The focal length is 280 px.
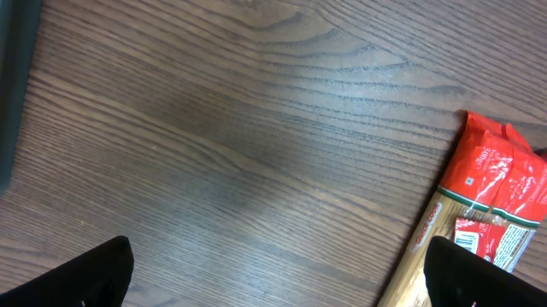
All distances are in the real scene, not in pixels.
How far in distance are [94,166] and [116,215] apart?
4.8cm

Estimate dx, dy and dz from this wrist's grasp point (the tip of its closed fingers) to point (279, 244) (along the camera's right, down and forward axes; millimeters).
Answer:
(5, 50, 163)

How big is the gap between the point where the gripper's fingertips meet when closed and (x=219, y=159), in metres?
0.155

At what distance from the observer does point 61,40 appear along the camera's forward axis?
21.8 centimetres

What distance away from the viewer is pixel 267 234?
0.839 feet

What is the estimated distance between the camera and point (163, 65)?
0.731 ft

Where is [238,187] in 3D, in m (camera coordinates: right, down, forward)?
(-0.032, 0.029, 0.246)

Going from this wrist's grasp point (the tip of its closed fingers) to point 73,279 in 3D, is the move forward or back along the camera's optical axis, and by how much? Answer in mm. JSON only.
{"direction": "back", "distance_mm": 27}

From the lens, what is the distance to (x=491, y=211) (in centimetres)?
21.3

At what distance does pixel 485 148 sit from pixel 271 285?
0.713ft

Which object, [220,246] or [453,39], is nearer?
[453,39]

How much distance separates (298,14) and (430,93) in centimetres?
12.5

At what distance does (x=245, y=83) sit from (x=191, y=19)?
6.4 centimetres

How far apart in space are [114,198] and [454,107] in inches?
11.98

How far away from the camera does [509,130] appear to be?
226 millimetres

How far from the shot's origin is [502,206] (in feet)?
0.695

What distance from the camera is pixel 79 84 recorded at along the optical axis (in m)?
0.226

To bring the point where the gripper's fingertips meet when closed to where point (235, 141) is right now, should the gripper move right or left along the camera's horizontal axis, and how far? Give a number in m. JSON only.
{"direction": "left", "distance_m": 0.032}

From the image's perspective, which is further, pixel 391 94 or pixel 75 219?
pixel 75 219

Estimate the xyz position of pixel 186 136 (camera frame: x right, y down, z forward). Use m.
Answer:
(-0.075, -0.016, 0.235)

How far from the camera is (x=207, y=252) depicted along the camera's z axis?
0.853ft

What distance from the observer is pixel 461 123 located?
232 millimetres

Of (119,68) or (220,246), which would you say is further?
(220,246)

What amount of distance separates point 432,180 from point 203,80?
0.702 feet

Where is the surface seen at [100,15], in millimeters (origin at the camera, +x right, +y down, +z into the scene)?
(-136, -109, 214)
